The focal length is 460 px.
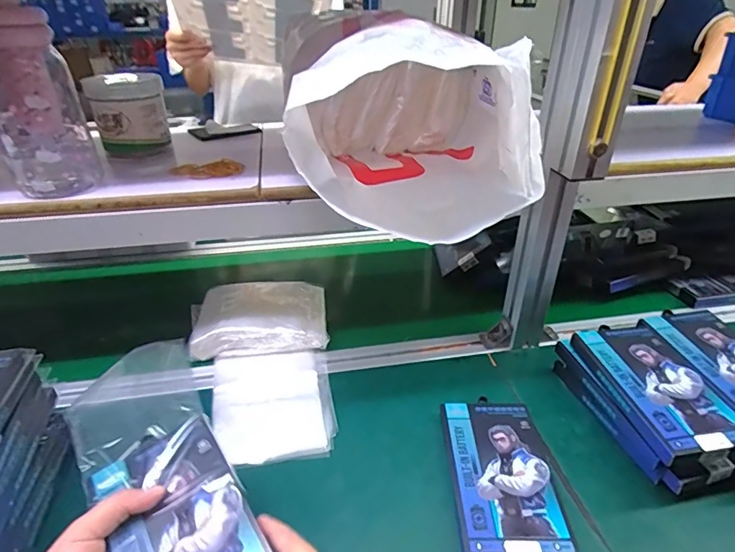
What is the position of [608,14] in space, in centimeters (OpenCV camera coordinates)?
(20.1, -21.8, 38.6)

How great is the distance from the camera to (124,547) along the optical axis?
32.2 cm

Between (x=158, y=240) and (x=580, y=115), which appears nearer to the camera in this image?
(x=580, y=115)

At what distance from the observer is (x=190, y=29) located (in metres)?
0.92

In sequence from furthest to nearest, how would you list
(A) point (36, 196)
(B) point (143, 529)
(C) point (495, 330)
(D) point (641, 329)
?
(C) point (495, 330) → (D) point (641, 329) → (A) point (36, 196) → (B) point (143, 529)

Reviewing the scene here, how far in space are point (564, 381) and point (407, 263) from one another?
1.471 feet

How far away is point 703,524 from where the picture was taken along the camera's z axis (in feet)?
1.38

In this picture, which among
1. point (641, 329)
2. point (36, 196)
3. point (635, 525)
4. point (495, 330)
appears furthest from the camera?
point (495, 330)

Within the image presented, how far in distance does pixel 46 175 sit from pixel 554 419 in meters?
0.59

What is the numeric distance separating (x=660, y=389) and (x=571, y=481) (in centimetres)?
12.8

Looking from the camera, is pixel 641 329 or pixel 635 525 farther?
pixel 641 329

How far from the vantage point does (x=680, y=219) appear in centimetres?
78.8

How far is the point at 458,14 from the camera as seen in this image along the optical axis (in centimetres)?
71.8

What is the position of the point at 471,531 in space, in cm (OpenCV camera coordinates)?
(8.9, 21.9, 39.7)

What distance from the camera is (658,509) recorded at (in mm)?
432

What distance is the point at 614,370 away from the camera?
1.602ft

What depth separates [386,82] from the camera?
553 mm

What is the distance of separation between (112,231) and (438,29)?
1.234 feet

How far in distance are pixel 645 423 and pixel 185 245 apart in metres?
0.75

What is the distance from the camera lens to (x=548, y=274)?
0.57 metres

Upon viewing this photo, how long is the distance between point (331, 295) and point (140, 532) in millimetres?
1078

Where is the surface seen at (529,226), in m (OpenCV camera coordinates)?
(0.189, -0.058, 0.541)
